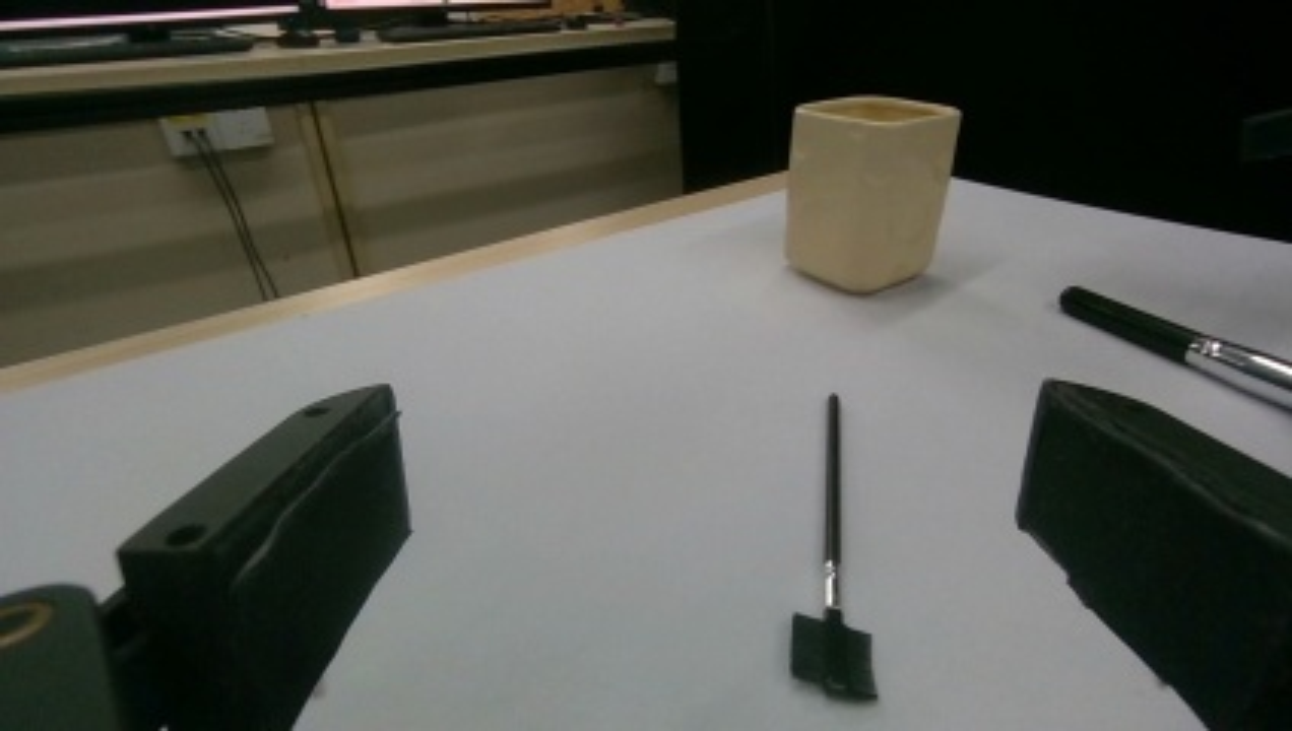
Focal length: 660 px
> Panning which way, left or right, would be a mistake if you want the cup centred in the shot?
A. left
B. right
A.
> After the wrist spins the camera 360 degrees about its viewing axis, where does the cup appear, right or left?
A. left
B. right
B.
